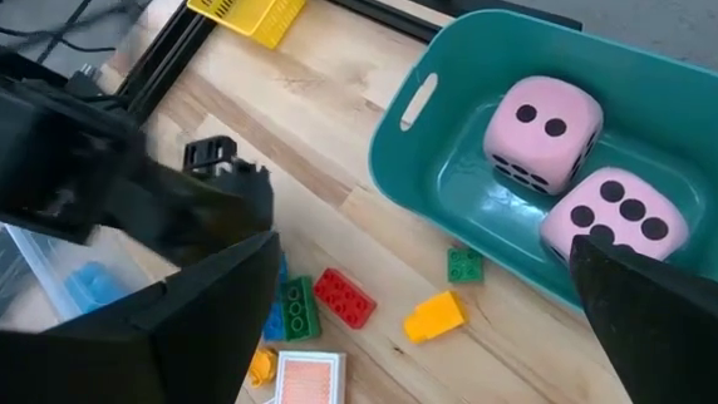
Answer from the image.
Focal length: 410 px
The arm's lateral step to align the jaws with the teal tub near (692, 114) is 22.3 cm to the right.
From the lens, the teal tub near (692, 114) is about 31.2 cm away.
